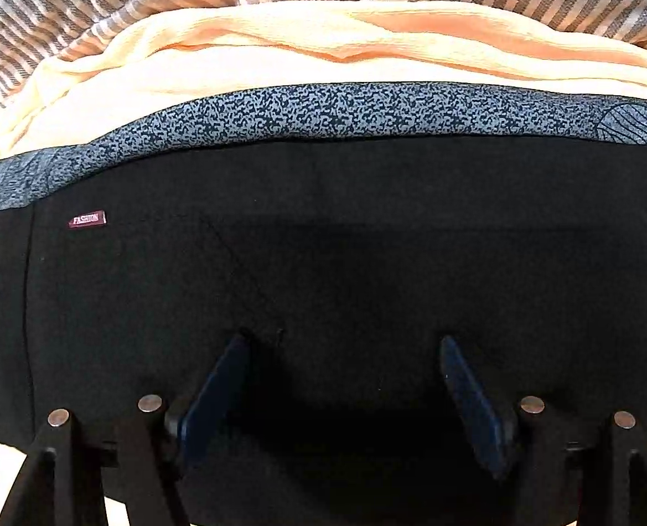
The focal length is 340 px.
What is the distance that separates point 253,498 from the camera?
11.0cm

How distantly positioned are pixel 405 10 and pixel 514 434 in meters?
0.143

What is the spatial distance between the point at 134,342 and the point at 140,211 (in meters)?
0.056

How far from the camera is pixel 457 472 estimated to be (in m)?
0.102

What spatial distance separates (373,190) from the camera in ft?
0.390

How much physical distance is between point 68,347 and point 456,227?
0.183 meters

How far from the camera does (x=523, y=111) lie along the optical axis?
0.109 metres

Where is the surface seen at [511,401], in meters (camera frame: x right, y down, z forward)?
(0.048, 0.037, 0.074)

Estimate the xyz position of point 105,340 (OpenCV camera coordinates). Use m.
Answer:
(-0.098, 0.036, 0.128)

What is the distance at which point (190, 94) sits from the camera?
0.122m

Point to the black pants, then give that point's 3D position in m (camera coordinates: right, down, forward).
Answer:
(339, 256), at (0.006, -0.002, 0.118)

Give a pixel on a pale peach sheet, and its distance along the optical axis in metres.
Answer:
(284, 51), 0.113 metres

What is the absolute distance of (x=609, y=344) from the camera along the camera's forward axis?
0.099 meters

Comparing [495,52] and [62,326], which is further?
[62,326]

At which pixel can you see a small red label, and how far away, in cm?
(87, 220), 13.6 cm

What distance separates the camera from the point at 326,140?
0.401 ft

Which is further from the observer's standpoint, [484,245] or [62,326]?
[62,326]

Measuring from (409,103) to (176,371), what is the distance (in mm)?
136

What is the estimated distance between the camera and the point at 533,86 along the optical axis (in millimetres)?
107
